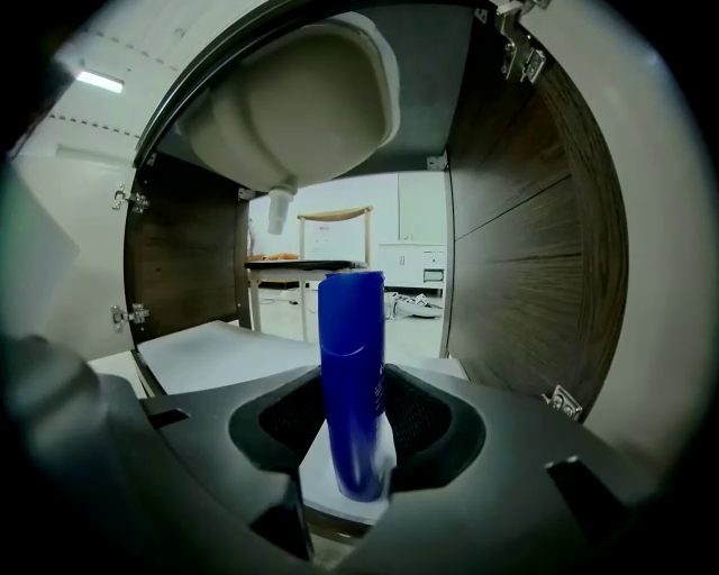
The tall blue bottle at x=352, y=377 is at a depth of 8 cm.
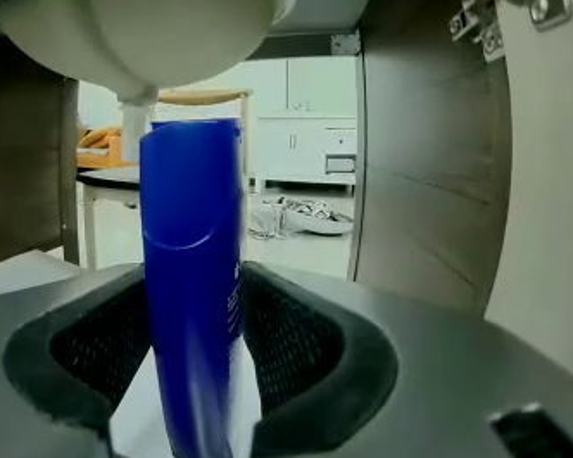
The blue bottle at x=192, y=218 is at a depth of 8 cm.
